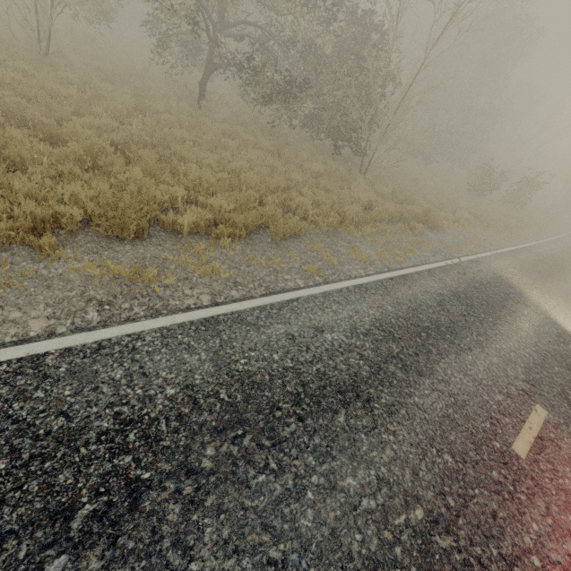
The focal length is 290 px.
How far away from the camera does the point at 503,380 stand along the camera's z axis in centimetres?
499

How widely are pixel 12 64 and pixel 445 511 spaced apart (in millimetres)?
15532

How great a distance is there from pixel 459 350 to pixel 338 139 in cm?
1360

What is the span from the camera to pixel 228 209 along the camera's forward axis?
249 inches

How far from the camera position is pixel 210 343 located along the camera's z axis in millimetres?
3646

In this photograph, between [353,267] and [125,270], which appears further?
[353,267]

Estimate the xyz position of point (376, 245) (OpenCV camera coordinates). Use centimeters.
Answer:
(272, -120, 855)

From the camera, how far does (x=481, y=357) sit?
5348 millimetres

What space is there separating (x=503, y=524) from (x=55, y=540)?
4049 millimetres

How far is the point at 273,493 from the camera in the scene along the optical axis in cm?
254

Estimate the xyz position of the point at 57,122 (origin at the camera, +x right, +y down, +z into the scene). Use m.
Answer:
(-6.09, -4.37, 7.67)

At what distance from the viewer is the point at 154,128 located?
9.76 meters

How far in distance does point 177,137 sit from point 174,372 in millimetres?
8750

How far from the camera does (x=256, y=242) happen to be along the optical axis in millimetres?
6422

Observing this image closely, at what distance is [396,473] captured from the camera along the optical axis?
3048 millimetres

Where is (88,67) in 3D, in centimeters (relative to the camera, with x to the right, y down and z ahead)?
(-907, -1002, 1319)

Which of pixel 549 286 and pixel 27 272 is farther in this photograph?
pixel 549 286

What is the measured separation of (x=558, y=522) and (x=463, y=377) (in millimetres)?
1868

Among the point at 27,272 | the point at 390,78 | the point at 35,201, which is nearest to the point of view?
the point at 27,272

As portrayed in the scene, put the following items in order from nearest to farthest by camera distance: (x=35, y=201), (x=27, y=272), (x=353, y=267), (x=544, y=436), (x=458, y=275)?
(x=27, y=272)
(x=544, y=436)
(x=35, y=201)
(x=353, y=267)
(x=458, y=275)

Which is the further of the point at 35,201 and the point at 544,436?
the point at 35,201

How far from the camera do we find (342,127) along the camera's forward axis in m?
15.6

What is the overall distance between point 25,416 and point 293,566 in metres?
2.51
